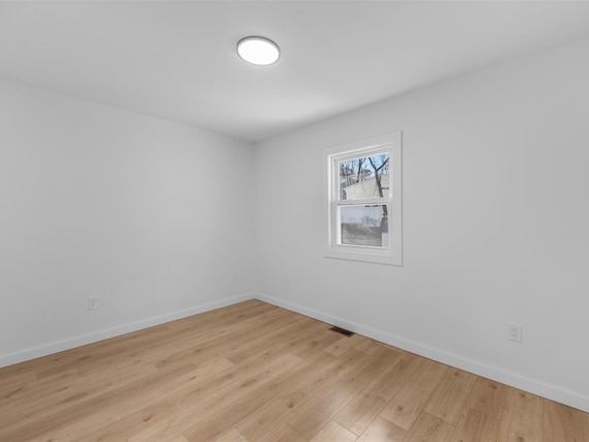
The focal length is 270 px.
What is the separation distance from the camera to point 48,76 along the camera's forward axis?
2.35 meters

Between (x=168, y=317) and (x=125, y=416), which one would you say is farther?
(x=168, y=317)

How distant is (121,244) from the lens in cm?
307

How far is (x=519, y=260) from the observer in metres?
1.94

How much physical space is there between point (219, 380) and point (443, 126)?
9.26 ft

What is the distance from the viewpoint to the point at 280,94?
2.60 metres

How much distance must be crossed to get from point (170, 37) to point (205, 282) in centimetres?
284

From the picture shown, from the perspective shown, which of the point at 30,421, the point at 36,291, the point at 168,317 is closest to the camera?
the point at 30,421

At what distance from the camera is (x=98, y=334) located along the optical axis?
113 inches

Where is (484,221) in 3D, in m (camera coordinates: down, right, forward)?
(0.00, 1.53, 2.10)

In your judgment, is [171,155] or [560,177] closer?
[560,177]

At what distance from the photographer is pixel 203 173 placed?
3.74 metres

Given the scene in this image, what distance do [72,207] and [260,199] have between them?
2232mm

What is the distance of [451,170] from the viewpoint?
89.5 inches

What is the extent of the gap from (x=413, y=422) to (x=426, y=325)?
96 centimetres

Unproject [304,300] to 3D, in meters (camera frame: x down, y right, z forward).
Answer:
(1.06, 0.15, 3.56)

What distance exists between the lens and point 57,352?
2.64 meters

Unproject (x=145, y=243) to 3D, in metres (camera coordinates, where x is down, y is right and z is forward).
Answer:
(0.27, -1.74, 3.24)

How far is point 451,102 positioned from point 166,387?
128 inches

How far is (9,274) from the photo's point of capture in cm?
244

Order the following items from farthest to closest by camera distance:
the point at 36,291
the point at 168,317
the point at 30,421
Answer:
1. the point at 168,317
2. the point at 36,291
3. the point at 30,421

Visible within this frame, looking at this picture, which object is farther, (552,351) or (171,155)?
(171,155)

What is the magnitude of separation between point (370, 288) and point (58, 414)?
2.62 m
